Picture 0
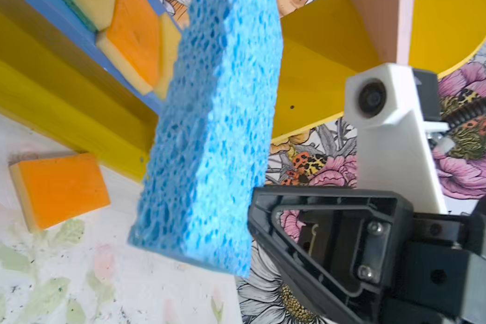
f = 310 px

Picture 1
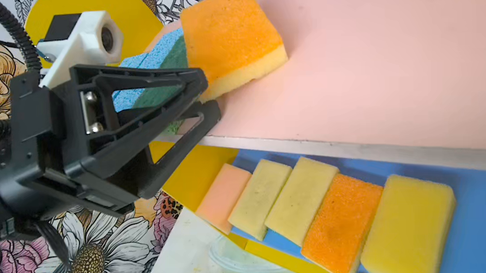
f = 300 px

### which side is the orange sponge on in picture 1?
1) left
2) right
2

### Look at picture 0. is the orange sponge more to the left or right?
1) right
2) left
2

